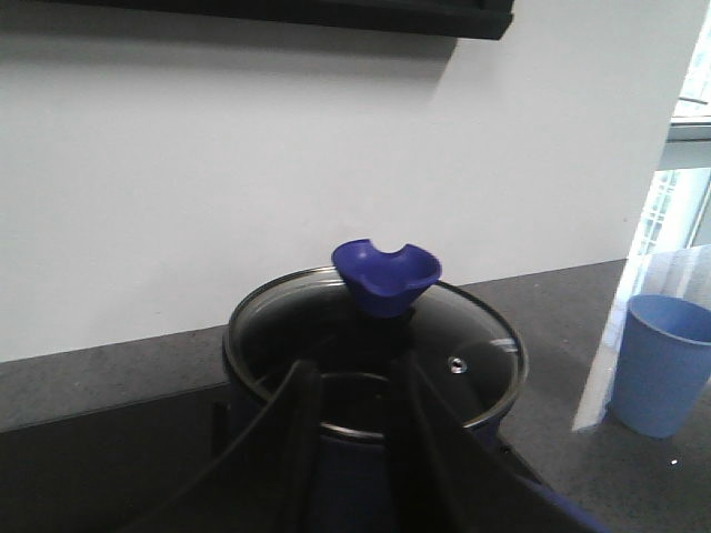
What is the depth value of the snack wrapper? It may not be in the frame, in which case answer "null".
null
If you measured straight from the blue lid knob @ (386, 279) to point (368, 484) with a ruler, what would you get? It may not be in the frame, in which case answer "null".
0.11 meters
